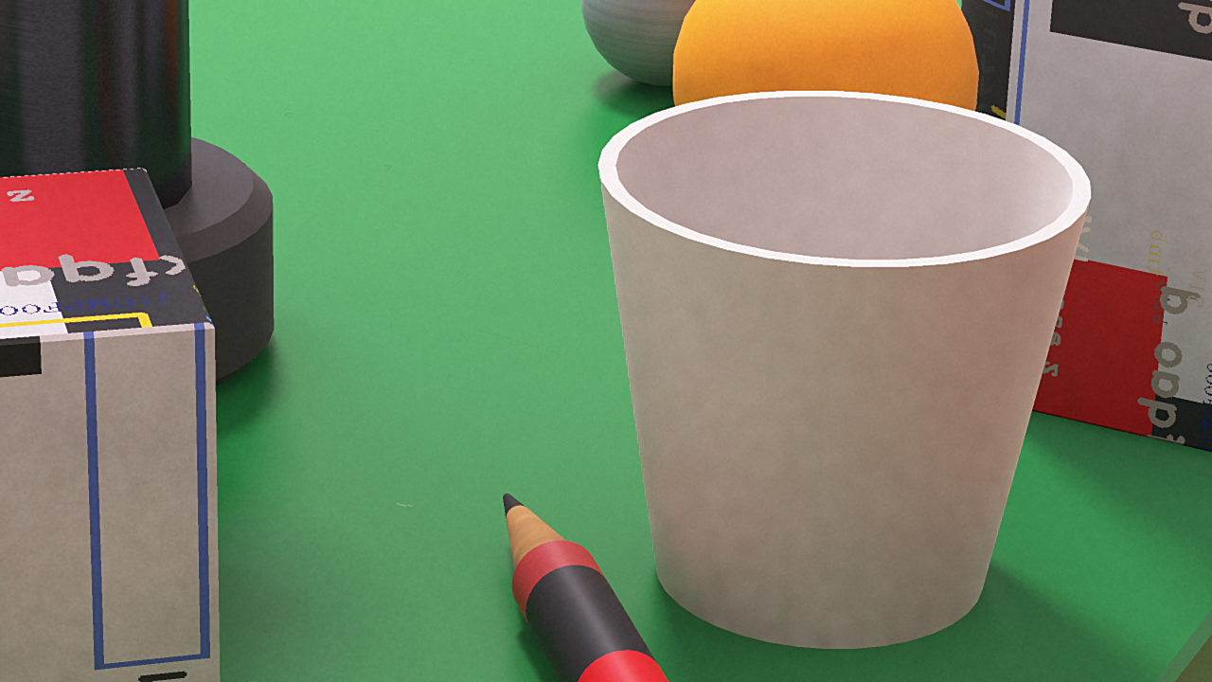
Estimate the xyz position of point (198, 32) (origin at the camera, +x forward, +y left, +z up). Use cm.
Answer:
(90.1, 10.6, 8.0)

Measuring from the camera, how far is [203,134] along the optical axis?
83.2cm

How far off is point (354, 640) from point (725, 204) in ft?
0.352

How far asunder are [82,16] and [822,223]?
148mm

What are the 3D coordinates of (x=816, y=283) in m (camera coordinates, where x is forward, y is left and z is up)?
(0.566, -0.034, 0.009)

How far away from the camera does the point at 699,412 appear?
23.23 inches

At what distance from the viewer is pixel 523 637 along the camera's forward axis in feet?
1.989

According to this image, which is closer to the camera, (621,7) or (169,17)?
(169,17)

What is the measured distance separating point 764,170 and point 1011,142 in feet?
0.153

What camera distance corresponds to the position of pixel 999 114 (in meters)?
0.834

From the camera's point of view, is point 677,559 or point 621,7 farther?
point 621,7

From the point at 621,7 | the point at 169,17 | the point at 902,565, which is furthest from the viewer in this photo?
the point at 621,7

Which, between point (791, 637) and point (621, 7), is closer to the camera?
point (791, 637)

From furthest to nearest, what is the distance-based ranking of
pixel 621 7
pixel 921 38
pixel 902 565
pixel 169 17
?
1. pixel 621 7
2. pixel 921 38
3. pixel 169 17
4. pixel 902 565

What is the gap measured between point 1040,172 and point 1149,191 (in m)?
0.060

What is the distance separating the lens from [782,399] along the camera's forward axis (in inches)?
22.82

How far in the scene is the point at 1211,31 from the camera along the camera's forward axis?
65.4 centimetres

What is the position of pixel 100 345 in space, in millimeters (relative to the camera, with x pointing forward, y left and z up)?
(545, 79, -1)

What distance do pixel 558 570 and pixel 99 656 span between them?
0.081 meters

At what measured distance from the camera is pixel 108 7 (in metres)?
0.666

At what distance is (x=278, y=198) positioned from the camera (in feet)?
2.608

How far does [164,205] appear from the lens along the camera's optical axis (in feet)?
2.268

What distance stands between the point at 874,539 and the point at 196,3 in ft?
1.261
